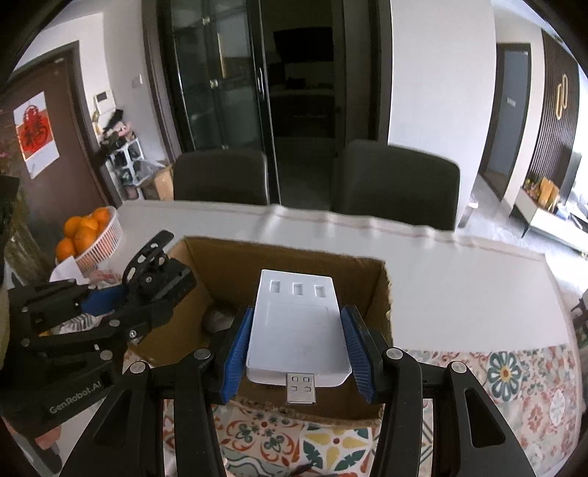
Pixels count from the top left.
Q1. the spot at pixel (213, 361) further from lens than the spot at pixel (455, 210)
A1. No.

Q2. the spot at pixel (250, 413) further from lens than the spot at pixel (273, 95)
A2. No.

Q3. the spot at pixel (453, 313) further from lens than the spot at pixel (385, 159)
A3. No.

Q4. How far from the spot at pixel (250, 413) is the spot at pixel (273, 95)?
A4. The direct distance between the spot at pixel (273, 95) and the spot at pixel (250, 413) works out to 3366mm.

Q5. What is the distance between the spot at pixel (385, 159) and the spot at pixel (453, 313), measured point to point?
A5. The Euclidean distance from the spot at pixel (385, 159) to the spot at pixel (453, 313) measures 455mm.

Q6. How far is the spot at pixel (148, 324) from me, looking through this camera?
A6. Along the camera's viewing axis, the spot at pixel (148, 324) is 113mm out.

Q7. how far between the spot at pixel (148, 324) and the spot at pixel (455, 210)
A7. The spot at pixel (148, 324) and the spot at pixel (455, 210) are 728mm apart.

